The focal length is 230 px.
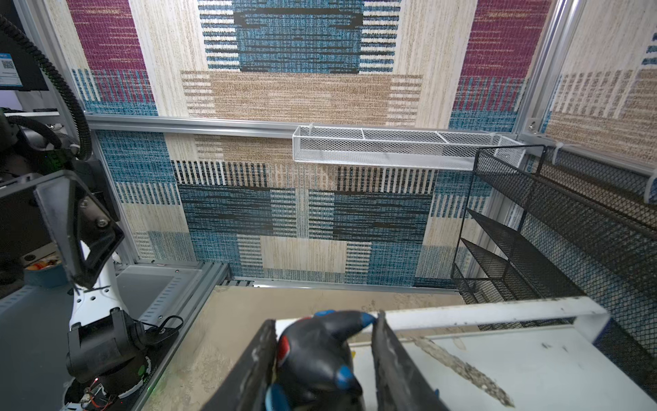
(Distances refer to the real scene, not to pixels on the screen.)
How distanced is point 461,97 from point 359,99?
21.9cm

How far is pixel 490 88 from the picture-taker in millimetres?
490

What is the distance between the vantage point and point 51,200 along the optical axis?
0.534 feet

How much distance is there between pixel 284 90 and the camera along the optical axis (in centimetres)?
51.4

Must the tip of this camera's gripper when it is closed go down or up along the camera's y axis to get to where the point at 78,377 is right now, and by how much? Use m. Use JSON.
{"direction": "down", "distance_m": 0.188}

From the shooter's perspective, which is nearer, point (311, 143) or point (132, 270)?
point (311, 143)

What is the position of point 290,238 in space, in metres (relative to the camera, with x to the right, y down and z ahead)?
(-0.101, 0.097, 0.671)

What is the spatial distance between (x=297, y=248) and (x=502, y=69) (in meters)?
0.626

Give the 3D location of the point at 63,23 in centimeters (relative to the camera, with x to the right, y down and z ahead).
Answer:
(-54.8, -35.1, 48.4)

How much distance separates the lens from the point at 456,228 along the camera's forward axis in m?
0.626

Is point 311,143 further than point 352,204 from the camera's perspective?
No

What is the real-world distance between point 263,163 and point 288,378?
1.805 feet

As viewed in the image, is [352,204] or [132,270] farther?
[132,270]

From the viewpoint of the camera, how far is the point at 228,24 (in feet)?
1.535

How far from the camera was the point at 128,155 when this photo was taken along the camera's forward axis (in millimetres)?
597

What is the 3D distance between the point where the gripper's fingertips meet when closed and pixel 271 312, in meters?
0.533

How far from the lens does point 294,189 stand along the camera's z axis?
61.1 cm

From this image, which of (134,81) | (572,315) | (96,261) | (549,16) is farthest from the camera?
(134,81)

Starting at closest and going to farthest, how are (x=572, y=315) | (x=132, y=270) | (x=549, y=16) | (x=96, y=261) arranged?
(x=572, y=315)
(x=96, y=261)
(x=549, y=16)
(x=132, y=270)

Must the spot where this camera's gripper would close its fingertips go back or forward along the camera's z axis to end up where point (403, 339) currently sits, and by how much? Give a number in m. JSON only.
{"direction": "forward", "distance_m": 0.052}

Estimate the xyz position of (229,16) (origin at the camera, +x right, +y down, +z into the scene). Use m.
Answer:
(-0.192, -0.347, 0.462)

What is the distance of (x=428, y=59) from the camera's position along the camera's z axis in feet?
1.557

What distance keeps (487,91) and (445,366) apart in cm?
55.0

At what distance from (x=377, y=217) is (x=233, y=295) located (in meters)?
0.431

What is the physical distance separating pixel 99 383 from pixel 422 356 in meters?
0.563

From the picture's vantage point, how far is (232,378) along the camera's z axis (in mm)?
65

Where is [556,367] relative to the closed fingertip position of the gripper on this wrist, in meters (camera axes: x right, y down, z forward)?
(0.134, 0.039, 0.039)
